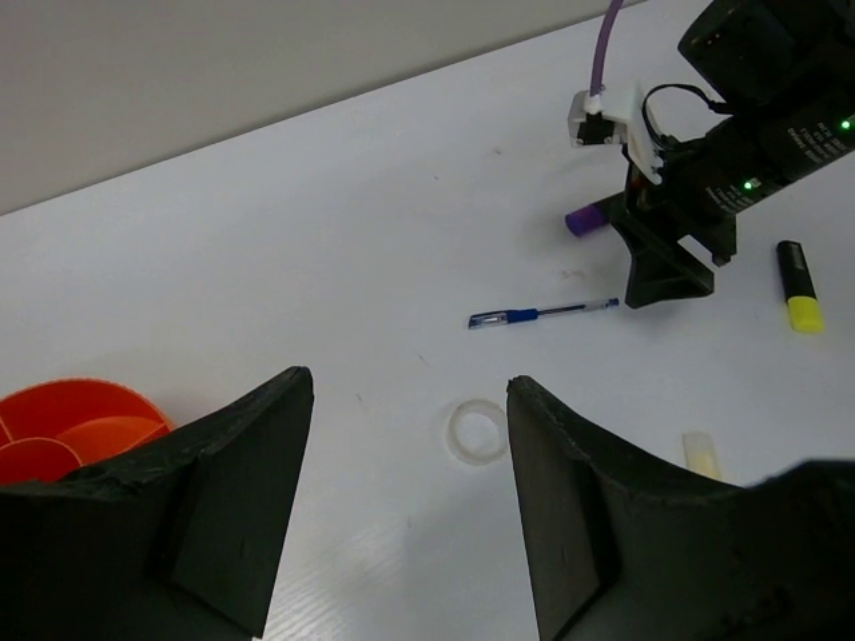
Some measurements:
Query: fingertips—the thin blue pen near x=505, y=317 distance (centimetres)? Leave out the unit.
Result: 34.2
